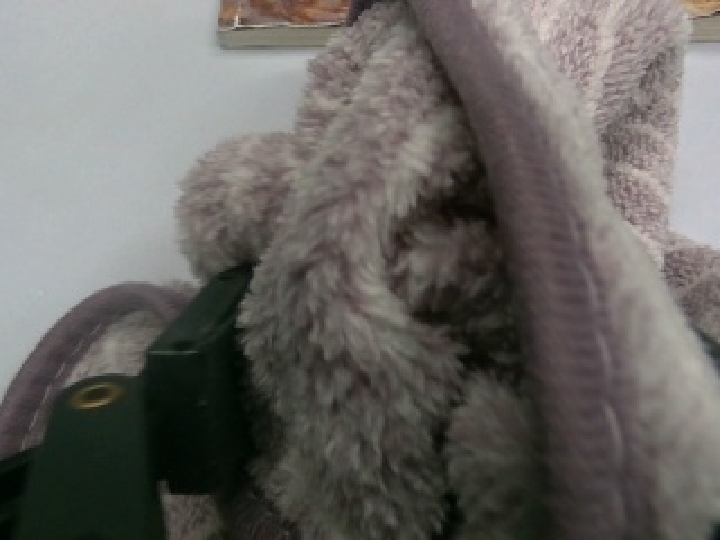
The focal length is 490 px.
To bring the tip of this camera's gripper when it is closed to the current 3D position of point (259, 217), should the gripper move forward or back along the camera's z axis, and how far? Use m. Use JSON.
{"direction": "back", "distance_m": 0.023}

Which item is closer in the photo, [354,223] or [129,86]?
[354,223]

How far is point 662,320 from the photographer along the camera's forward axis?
0.058 meters

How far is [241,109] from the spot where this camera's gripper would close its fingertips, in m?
0.089

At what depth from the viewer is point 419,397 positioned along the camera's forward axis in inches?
2.65

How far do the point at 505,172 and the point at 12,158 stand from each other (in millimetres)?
152

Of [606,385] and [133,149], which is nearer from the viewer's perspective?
[606,385]

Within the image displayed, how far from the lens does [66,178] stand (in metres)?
0.145

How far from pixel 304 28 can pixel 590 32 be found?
0.346 ft

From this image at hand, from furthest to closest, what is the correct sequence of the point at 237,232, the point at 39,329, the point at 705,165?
1. the point at 705,165
2. the point at 39,329
3. the point at 237,232

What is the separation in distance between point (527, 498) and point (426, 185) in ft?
0.144

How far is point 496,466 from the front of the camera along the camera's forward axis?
6.3 centimetres

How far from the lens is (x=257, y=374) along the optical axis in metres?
0.080

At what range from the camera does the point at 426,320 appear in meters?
0.071

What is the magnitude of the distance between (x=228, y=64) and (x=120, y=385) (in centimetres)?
13.1

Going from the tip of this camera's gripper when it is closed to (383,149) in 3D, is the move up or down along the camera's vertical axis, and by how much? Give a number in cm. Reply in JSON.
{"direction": "up", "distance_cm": 2.5}

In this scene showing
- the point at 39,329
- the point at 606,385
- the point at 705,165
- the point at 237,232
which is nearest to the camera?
the point at 606,385

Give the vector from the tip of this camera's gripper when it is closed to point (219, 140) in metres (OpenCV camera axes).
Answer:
(-0.055, -0.048, 0.039)

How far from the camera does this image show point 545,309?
0.200 feet

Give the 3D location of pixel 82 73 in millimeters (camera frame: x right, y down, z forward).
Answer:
(-94, -67, 166)

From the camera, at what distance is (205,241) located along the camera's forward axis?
96mm

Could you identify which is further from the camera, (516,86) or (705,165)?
(705,165)

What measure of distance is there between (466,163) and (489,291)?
0.75 inches

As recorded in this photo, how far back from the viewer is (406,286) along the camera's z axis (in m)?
0.070

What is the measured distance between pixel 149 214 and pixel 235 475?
0.086m

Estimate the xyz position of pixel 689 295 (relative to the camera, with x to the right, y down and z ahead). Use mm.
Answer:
(68, 5, 98)

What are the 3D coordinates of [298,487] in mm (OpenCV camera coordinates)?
(-10, 35, 78)
